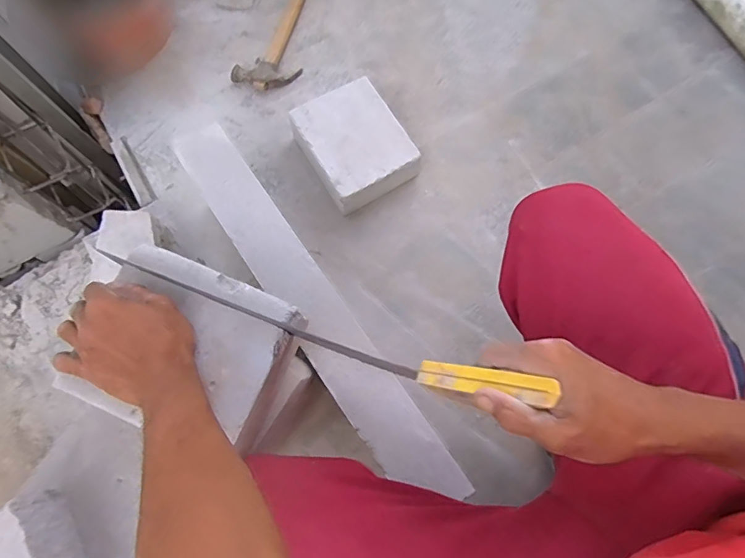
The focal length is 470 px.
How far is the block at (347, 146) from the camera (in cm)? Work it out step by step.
Endpoints: (325, 93), (387, 192)
True span ≈ 21.0 cm
Span in the image = sqrt((387 - 325)^2 + (192 - 93)^2) = 117 px
Distance from the camera = focal length * true span / span in the image = 470 * 21.0 / 117 = 84.4 cm
